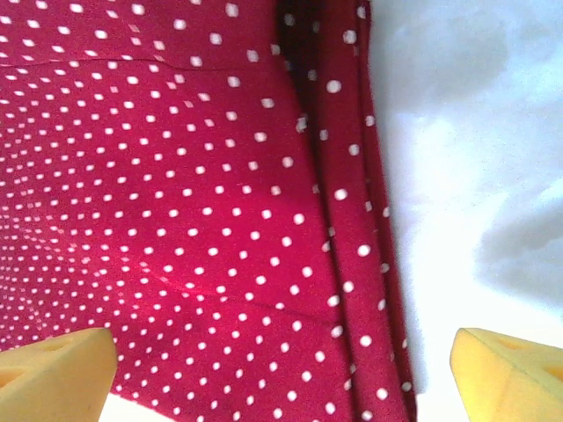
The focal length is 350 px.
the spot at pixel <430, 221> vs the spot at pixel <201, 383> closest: the spot at pixel <430, 221>
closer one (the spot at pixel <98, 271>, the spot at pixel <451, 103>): the spot at pixel <451, 103>
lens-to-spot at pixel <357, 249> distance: 11.3 centimeters
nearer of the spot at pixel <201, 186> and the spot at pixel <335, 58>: the spot at pixel <335, 58>
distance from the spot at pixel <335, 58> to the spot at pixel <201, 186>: 7.1 centimeters
